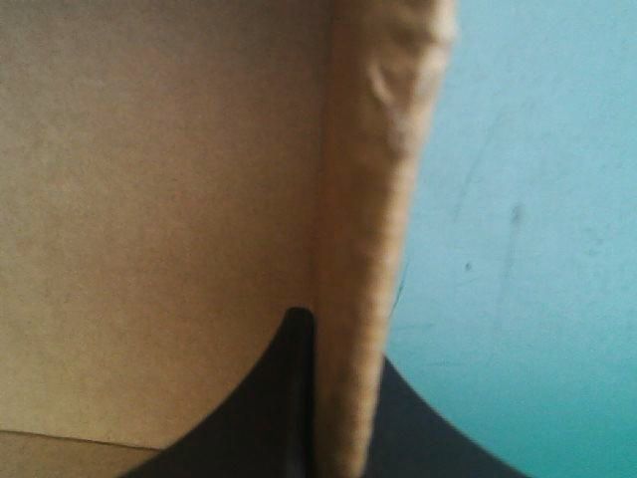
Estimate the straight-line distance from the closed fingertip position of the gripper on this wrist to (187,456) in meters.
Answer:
0.062

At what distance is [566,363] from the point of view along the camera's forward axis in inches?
10.38

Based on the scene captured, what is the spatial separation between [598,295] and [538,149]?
0.084m

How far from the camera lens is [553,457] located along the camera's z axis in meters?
0.265

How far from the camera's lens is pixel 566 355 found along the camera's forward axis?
0.865 ft

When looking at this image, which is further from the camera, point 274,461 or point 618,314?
point 618,314

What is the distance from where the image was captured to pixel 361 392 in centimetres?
8.2

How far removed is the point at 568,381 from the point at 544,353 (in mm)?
20

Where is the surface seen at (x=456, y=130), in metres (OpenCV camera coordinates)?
(0.073, -0.044, 0.258)

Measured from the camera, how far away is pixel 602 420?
0.871ft

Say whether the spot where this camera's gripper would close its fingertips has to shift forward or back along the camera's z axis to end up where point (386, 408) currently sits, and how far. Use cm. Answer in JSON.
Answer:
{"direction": "back", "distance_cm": 4.5}

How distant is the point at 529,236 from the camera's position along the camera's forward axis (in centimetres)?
26.1

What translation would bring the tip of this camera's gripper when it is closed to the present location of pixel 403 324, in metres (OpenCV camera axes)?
(0.044, 0.025, 0.138)

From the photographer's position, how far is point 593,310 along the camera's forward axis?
264 millimetres

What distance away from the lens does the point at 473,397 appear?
26.3cm

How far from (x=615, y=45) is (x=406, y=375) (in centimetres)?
20.6

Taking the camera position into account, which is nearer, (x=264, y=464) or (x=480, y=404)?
(x=264, y=464)

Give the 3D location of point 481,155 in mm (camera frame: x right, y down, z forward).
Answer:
(86, -32, 259)

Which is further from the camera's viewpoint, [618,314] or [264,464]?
[618,314]

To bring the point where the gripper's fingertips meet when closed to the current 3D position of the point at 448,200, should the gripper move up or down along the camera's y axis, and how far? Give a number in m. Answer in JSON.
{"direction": "up", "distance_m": 0.040}

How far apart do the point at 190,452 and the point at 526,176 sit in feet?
0.784

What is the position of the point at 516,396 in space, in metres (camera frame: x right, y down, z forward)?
(0.105, 0.096, 0.263)

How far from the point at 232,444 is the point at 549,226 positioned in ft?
0.782

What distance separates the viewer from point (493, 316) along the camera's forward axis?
0.261 metres

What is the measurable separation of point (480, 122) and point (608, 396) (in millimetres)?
162
